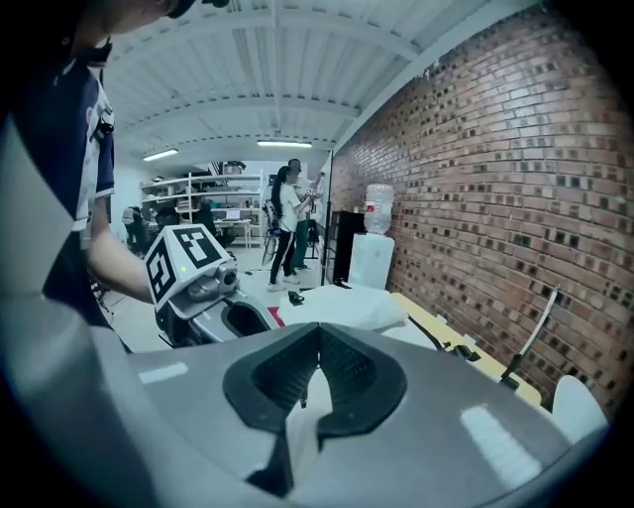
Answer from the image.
The point at 386,175 or the point at 421,293: which one is nearer the camera? the point at 421,293
Which of the point at 372,282 and the point at 252,136 is at the greater distance from the camera? the point at 252,136
Find the real distance, not the image one, between the point at 408,171 and the point at 440,292. 1.01m
camera to the point at 342,138 distance pls 2.70m
